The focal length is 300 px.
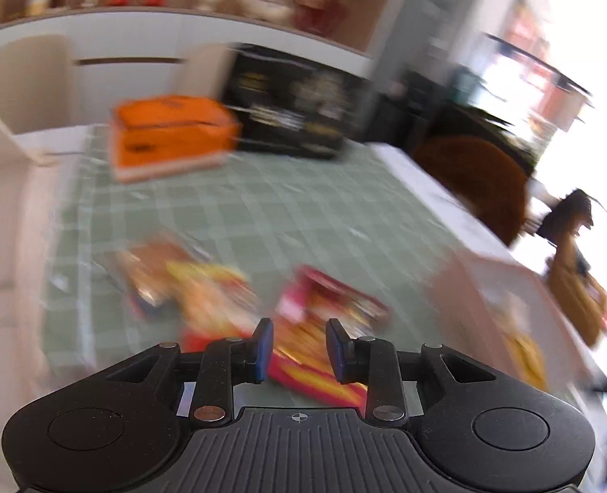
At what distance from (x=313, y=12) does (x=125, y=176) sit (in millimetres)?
1429

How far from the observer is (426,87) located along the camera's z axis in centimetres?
202.3

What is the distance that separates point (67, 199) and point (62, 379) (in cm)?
20.2

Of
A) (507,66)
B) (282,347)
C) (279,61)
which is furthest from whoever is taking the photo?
(507,66)

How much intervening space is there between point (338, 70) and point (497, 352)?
0.441 metres

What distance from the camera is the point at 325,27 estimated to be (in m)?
1.276

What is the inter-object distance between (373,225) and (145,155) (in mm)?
305

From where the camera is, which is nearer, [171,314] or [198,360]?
[198,360]

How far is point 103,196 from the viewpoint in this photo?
275mm

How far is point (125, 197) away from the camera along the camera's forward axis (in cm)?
28.5

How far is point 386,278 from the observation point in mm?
336

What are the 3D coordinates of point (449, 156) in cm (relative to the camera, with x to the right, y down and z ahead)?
(56.3, -34.8, 103.9)

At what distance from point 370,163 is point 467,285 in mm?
359

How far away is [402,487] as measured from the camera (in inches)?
1.49

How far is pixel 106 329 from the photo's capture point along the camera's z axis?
0.604ft

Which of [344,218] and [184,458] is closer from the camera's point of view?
[184,458]

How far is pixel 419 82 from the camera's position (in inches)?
80.95

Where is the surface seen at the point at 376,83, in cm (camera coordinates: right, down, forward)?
(73.8, -162.8, 266.1)

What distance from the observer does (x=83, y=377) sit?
152 mm

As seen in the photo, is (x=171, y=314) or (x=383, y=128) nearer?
(x=171, y=314)

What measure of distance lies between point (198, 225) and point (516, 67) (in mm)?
3467

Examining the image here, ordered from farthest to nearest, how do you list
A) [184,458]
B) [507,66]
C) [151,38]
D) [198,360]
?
1. [507,66]
2. [151,38]
3. [198,360]
4. [184,458]

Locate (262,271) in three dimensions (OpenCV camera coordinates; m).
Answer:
(-0.038, 0.023, 0.282)
